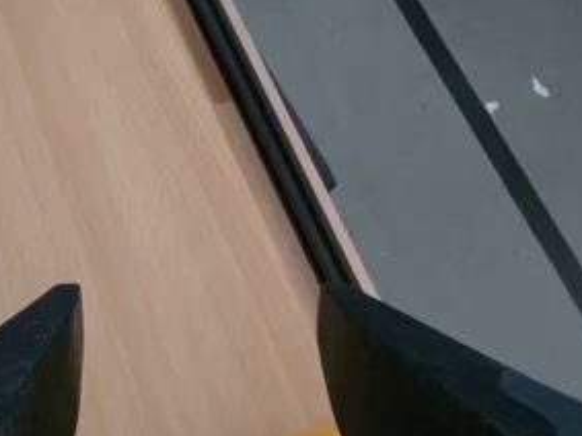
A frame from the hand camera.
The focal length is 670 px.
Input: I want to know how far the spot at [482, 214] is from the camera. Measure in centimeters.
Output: 165 centimeters
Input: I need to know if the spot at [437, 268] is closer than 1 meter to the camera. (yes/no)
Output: no
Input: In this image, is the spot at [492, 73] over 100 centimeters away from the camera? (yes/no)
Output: yes
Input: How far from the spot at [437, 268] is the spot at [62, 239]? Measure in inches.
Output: 52 inches
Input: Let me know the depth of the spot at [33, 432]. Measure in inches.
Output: 3 inches
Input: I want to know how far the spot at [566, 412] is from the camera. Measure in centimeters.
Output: 7 centimeters
